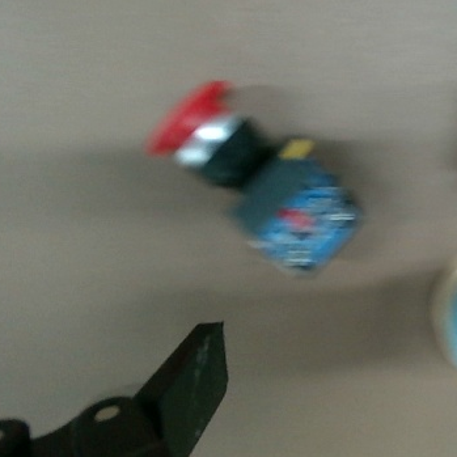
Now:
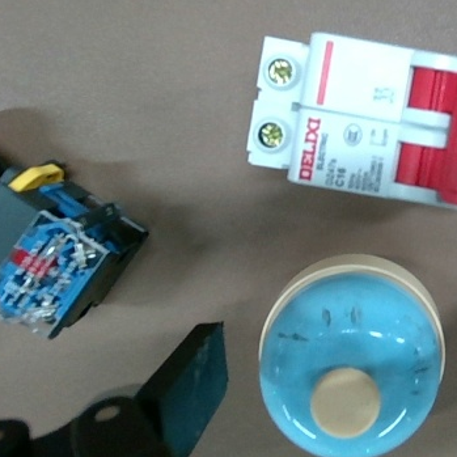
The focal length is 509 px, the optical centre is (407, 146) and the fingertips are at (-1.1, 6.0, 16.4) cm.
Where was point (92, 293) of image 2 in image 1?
[338, 248]
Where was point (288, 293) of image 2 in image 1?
out of view
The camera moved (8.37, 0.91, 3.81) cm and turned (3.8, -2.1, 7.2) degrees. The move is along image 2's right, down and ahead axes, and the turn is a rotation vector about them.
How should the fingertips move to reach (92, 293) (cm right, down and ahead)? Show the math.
Match in image 1: (338, 248)
Lens distortion: small
With the camera's turn undone = (338, 248) rotated by (-3.8, 2.1, -7.2) degrees = (372, 290)
Parallax in x = 372 − 92 = 280 px
Pixels from centre = 372 − 407 = -35 px
Depth = (focal length × move right − pixels from centre × move ahead) / parallax = (509 × 8.37 − (-35) × 3.81) / 280 = (4260.33 − (-133.35)) / 280 = 4393.68 / 280 = 15.7 cm
Right of the camera ≈ -9.9 cm
Down from the camera ≈ 4.6 cm
From the fingertips = (right, down, depth) − fingertips = (-9.9, 4.6, 15.7) − (-1.1, 6.0, 16.4) = (-8.8, -1.4, -0.7) cm
Would the fingertips close on that exact spot? no
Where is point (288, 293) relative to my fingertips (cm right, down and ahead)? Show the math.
Match in image 1: out of view, so can't triangulate
Estimated depth ≈ 17.2 cm
Right of the camera = (x − centre x) × depth / focal length = (288 − 407) × 17.2 / 509 = -4.0 cm
Down from the camera = (y − centre y) × depth / focal length = (293 − 146) × 17.2 / 509 = 5.0 cm
From the fingertips = (right, down, depth) − fingertips = (-4.0, 5.0, 17.2) − (-1.1, 6.0, 16.4) = (-2.9, -1.0, 0.8) cm
Would the fingertips close on that exact spot? maybe
